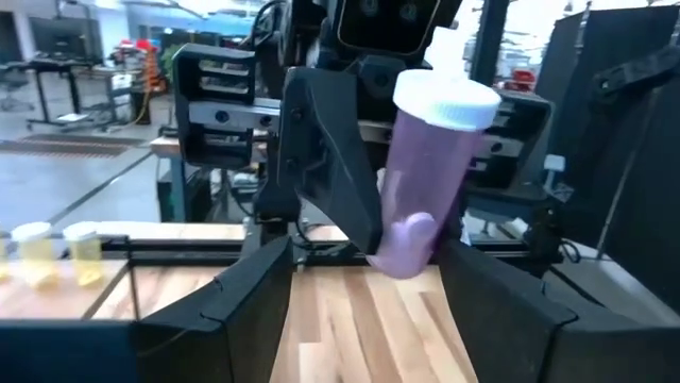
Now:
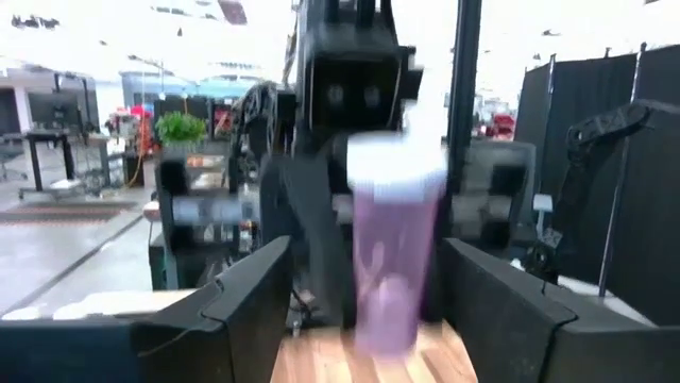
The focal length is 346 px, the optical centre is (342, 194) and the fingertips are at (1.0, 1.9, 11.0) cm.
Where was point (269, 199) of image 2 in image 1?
[292, 109]
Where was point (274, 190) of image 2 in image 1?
[299, 101]
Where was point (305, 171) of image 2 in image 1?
[331, 86]
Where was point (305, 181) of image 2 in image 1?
[331, 96]
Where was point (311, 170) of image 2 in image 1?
[338, 86]
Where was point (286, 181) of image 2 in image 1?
[312, 93]
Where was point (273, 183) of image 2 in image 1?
[299, 93]
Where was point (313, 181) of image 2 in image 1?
[340, 97]
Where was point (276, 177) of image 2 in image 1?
[302, 87]
